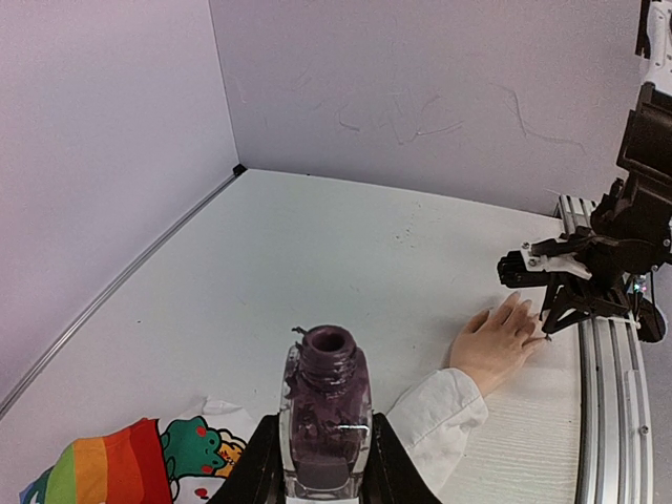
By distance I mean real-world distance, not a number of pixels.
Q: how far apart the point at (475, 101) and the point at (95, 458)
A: approx. 76.6 centimeters
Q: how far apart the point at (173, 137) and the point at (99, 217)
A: approx. 23.1 centimeters
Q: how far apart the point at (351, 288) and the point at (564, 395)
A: approx. 32.0 centimeters
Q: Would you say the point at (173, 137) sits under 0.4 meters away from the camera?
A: no
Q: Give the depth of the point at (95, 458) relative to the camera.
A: approx. 27.6 centimeters
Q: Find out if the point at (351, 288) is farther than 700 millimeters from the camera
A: no
